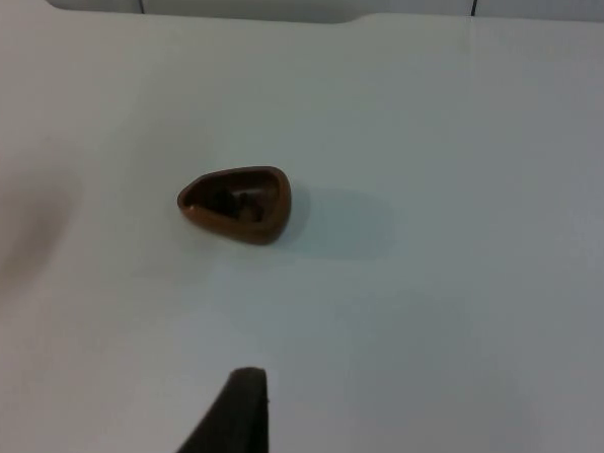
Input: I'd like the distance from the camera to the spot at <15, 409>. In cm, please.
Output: about 40.7 centimeters
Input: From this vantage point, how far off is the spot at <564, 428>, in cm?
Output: about 39.2 centimeters
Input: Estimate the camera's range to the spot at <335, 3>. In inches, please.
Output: about 29.1 inches
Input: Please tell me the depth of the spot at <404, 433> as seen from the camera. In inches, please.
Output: about 15.4 inches
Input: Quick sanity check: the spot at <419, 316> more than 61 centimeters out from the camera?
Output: no
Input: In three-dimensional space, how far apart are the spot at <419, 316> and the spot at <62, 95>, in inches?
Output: about 17.0 inches
